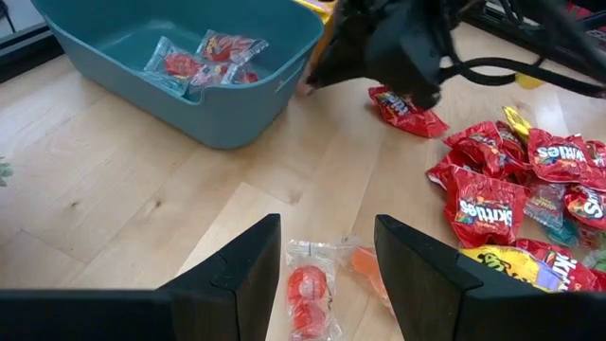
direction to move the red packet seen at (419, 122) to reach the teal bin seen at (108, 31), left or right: left
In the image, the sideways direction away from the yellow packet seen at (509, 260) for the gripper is left.
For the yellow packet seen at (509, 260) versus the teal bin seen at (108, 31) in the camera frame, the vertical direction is down.
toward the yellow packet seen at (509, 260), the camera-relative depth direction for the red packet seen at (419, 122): closer
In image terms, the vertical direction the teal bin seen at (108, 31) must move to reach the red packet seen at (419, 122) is down.
